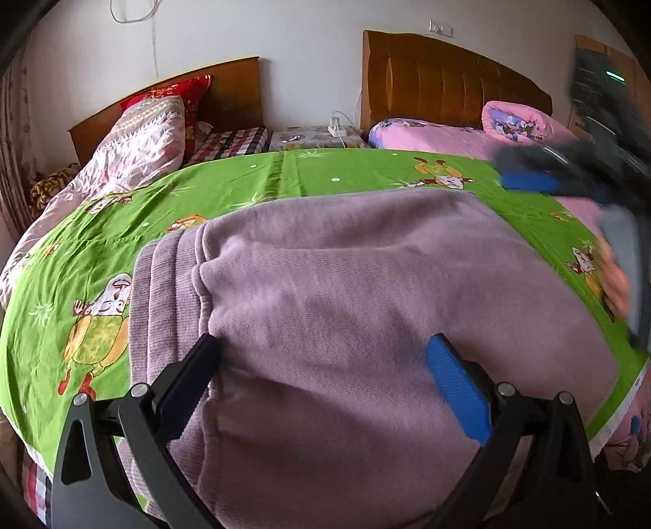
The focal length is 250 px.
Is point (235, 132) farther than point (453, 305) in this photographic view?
Yes

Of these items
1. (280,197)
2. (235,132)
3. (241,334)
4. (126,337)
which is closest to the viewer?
(241,334)

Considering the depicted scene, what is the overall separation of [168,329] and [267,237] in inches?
3.13

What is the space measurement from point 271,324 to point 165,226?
0.255m

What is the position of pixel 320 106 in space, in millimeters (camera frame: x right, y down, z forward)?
(-19, -1002, 1318)

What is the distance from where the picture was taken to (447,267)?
140 millimetres

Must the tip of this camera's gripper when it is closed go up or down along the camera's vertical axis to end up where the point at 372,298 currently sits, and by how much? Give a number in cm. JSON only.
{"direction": "up", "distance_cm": 2.1}

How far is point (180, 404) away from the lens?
7.0 cm

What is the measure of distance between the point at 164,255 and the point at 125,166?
3.662 ft

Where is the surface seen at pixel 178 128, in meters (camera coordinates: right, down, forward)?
(-0.641, -0.624, 0.849)

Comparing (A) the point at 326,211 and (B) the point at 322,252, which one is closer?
(B) the point at 322,252

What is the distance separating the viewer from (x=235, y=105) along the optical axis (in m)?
1.194

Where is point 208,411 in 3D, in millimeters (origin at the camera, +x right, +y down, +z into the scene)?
(-50, 62, 89)

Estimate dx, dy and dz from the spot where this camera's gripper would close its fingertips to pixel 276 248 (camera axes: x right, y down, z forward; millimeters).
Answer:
(-27, -47, 11)

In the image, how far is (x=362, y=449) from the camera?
8.5 centimetres

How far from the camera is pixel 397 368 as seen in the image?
10.4 cm

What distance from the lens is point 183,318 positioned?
0.116 m

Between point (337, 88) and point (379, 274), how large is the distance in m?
1.567

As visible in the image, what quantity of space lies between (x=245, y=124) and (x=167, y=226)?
52.73 inches

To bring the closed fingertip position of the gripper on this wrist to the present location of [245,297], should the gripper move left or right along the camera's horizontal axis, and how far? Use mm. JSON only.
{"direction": "left", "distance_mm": 39}

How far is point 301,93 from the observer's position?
1241mm

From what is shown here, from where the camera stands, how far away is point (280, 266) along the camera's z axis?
0.129m

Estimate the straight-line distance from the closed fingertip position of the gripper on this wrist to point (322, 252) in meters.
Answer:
0.045

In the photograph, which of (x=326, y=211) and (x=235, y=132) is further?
(x=235, y=132)

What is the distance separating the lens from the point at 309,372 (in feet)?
0.334

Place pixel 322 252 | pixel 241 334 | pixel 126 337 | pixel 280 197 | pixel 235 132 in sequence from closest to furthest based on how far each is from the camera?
pixel 241 334
pixel 322 252
pixel 126 337
pixel 280 197
pixel 235 132
